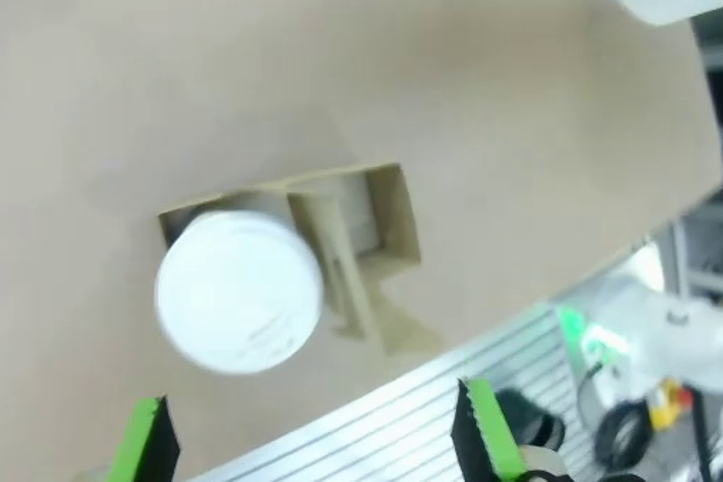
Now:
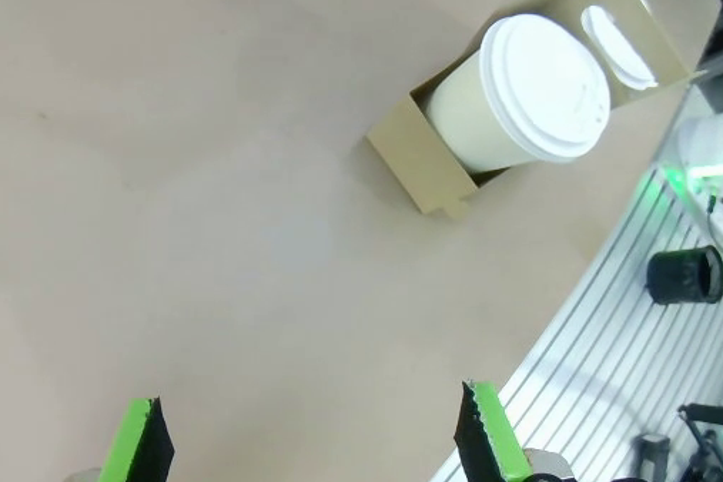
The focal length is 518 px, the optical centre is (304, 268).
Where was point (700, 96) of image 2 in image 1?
[656, 255]
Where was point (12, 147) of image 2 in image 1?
out of view
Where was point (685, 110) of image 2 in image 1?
[632, 262]
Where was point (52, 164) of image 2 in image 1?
out of view
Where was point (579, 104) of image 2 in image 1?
[261, 327]
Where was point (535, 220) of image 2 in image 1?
[323, 339]
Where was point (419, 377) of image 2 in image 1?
hidden
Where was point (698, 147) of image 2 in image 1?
[612, 310]
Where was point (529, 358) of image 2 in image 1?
[314, 429]
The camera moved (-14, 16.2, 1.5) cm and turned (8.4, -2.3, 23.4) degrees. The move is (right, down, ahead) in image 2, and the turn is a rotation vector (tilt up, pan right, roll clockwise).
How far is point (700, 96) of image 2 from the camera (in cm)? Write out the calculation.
Match in image 1: (656, 255)
Lens distortion: too large to triangulate
Depth ≈ 73.4 cm
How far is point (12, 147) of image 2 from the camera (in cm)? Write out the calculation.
Match in image 1: out of view, so can't triangulate
Depth ≈ 35.5 cm
